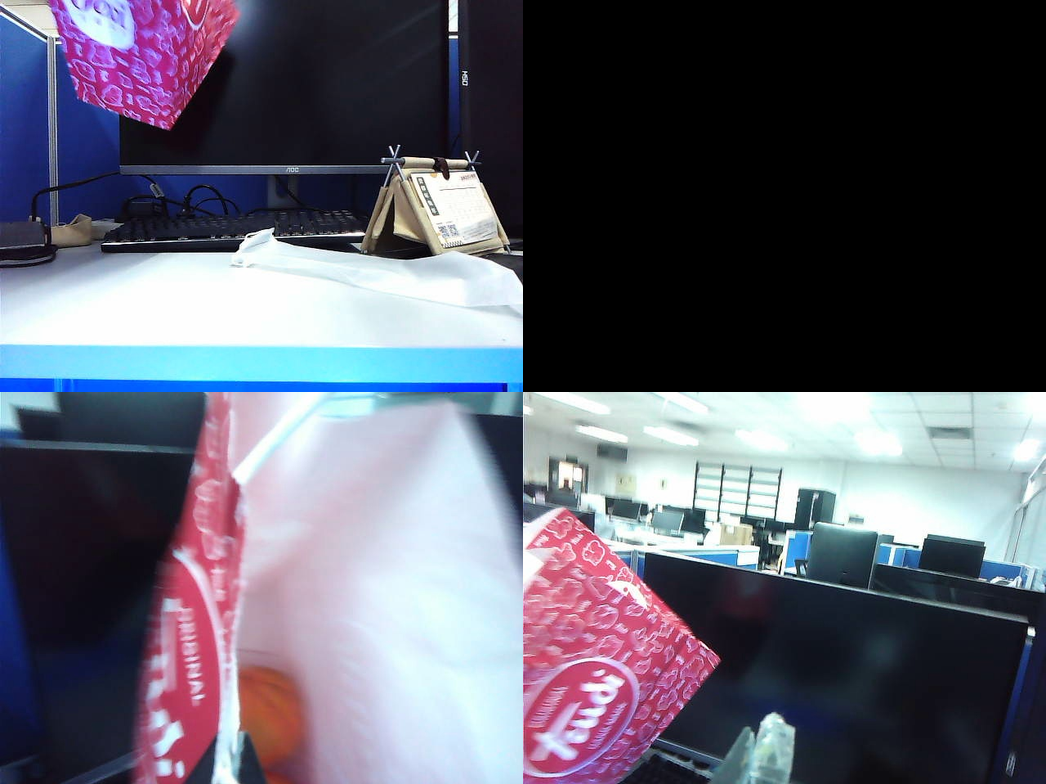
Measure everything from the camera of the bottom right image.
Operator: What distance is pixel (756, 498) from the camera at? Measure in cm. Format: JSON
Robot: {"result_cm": 668.2}
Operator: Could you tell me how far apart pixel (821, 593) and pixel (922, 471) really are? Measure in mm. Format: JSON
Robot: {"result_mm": 6149}
